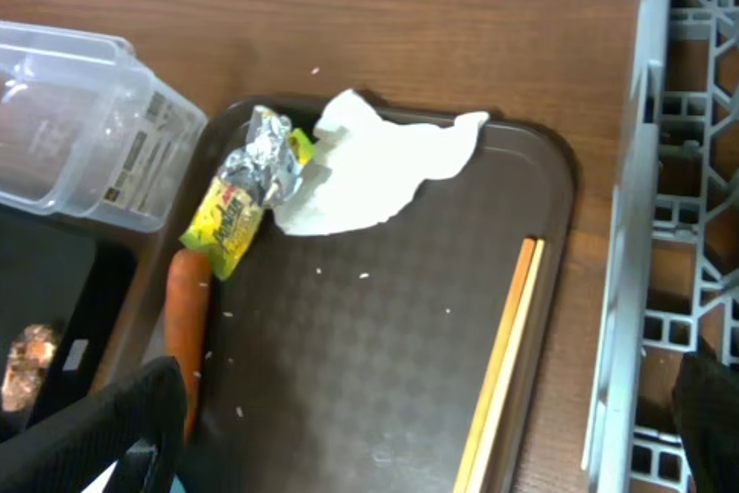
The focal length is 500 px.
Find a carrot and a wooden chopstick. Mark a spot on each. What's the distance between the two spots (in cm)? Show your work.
Carrot: at (187, 285), depth ≈ 35.1 cm
Wooden chopstick: at (528, 244), depth ≈ 30.9 cm
Difference in the image plane ≈ 23.7 cm
Depth difference = 35.1 − 30.9 = 4.2 cm
Distance = √(difference in the image plane² + depth difference²) = √(23.7² + 4.2²) = 24.1 cm
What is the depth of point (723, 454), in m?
0.078
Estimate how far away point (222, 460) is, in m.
0.330
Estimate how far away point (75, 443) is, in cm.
6.4
